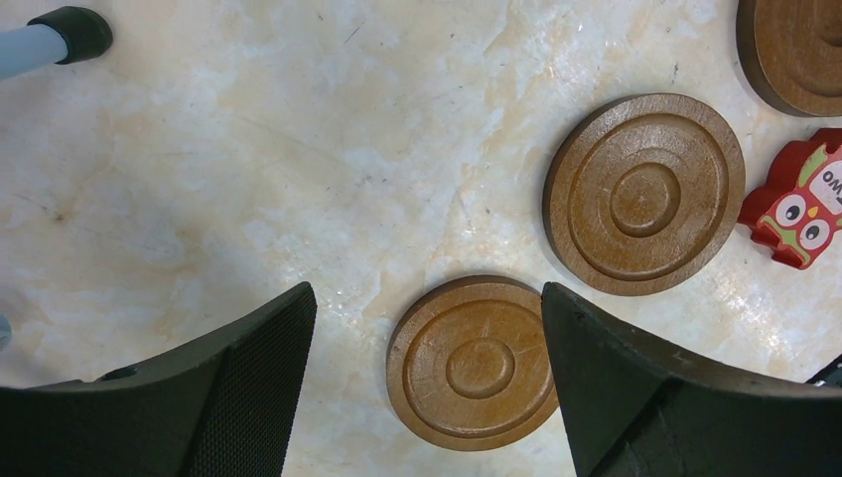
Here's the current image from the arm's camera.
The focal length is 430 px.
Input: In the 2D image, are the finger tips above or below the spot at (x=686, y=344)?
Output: above
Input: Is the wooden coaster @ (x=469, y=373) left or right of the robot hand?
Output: right
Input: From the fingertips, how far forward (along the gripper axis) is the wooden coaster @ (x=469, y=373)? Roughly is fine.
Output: 2 cm
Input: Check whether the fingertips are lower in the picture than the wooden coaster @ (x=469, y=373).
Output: no
